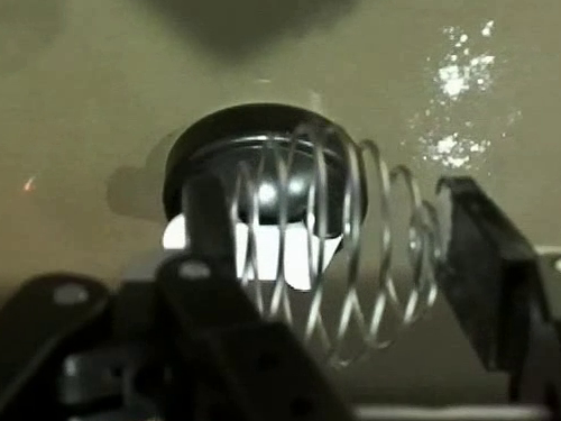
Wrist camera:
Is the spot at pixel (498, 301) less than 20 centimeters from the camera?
Yes

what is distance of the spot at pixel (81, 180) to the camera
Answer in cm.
Roughly 39.3 centimeters

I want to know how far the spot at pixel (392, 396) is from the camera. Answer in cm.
Roughly 54.3 centimeters

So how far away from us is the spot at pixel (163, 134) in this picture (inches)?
Roughly 14.7 inches

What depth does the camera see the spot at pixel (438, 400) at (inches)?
Roughly 21.4 inches

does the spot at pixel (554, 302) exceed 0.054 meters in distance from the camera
Yes

